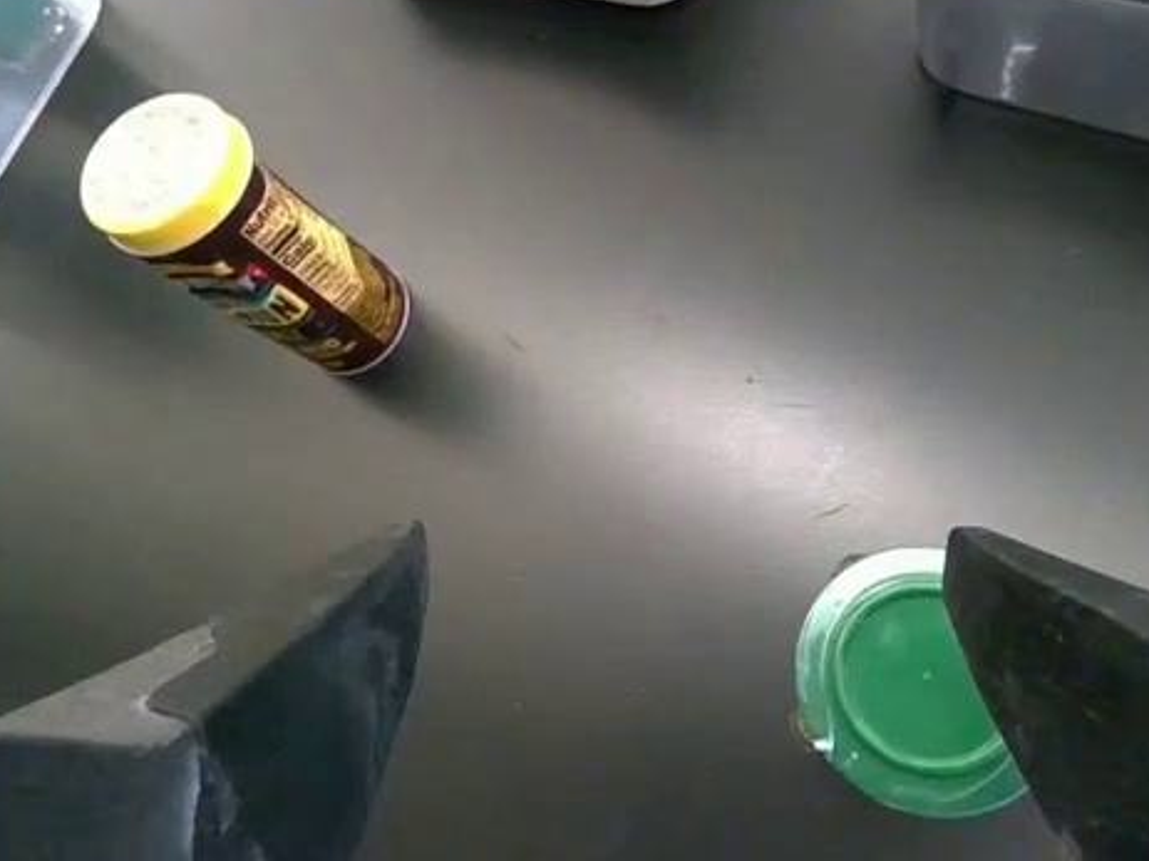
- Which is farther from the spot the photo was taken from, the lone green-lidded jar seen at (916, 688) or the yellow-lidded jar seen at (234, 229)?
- The yellow-lidded jar
